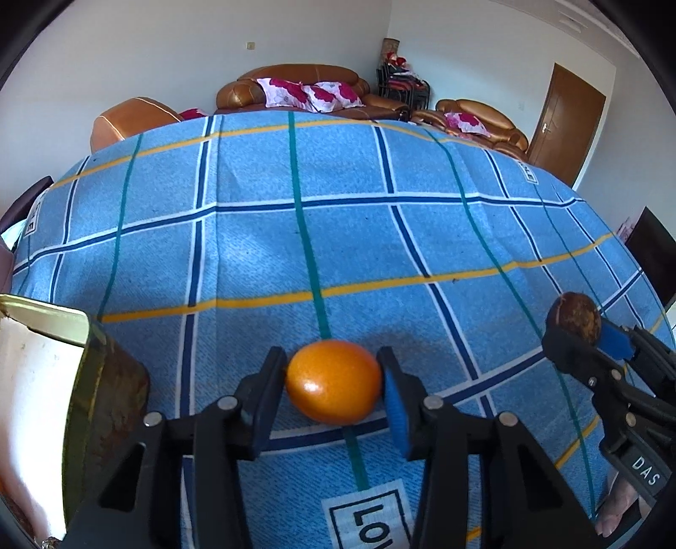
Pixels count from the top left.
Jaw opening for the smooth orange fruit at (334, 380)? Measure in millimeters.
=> 38 millimeters
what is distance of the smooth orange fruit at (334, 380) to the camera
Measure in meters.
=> 0.091 meters
